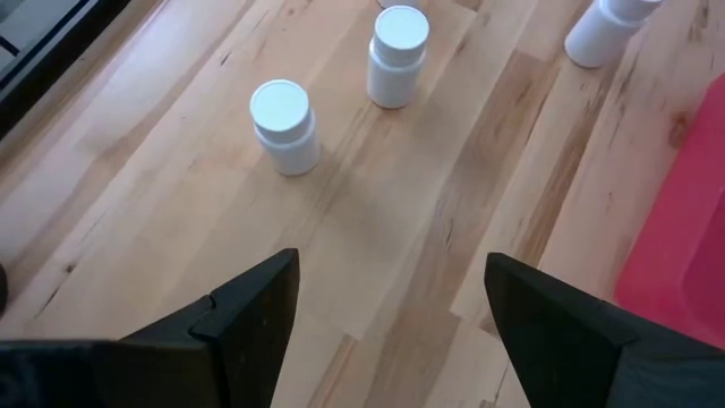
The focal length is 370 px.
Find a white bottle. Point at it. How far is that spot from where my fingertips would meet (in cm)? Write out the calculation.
Where the fingertips would meet: at (399, 272), depth ≈ 11.0 cm
White bottle: at (399, 40), depth ≈ 23.4 cm
Forward = object depth − fingertip depth = 23.4 − 11.0 = 12.4 cm
Right of the fingertips ≈ 1.2 cm
Down from the fingertips ≈ -12.6 cm
Straight-line distance = √(forward² + right² + down²) = √(12.4² + 1.2² + (-12.6)²) = 17.7 cm
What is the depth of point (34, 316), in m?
0.247
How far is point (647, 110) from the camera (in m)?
0.306
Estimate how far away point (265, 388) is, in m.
0.081
